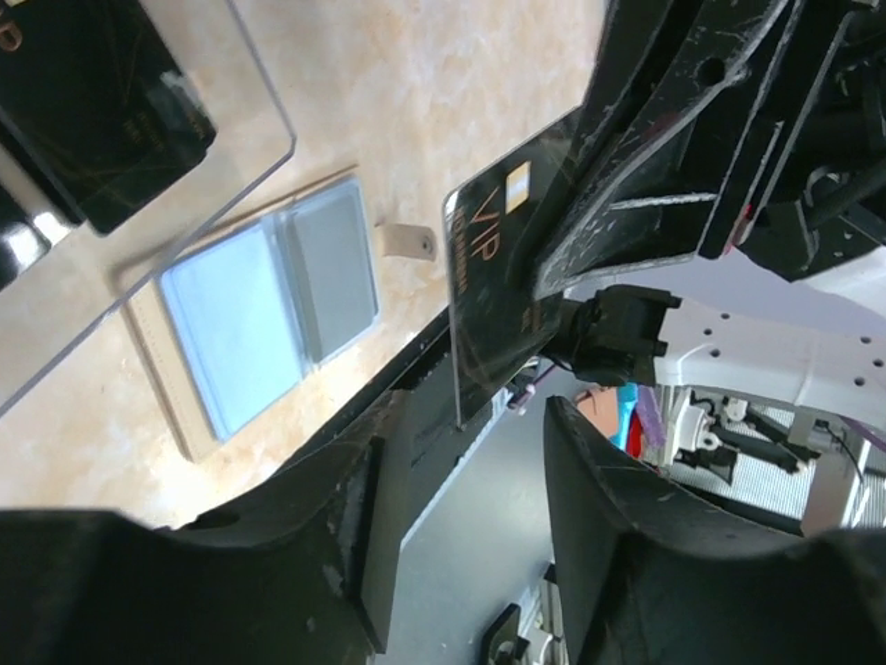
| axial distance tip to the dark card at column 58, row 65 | 10.4 cm. |
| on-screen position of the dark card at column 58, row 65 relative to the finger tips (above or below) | Above. |
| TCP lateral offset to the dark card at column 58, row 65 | 13.2 cm left. |
